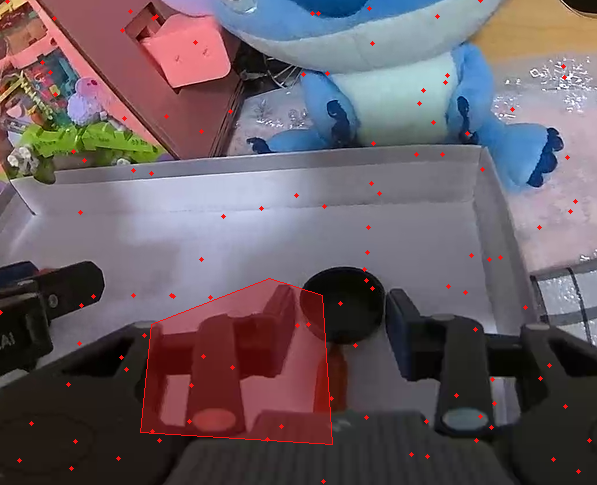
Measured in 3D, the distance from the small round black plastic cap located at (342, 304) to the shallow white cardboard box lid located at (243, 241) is 63 millimeters.
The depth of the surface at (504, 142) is 184 millimeters.
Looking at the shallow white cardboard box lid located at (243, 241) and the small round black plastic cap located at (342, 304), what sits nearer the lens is the small round black plastic cap.
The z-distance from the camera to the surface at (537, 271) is 170 millimeters.
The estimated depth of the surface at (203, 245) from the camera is 211 millimeters.
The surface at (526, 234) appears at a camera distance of 183 millimeters.
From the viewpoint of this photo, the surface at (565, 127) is 216 millimeters away.
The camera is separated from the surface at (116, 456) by 50 millimeters.
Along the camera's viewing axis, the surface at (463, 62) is 179 millimeters out.
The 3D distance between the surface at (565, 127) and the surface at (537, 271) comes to 109 millimeters.
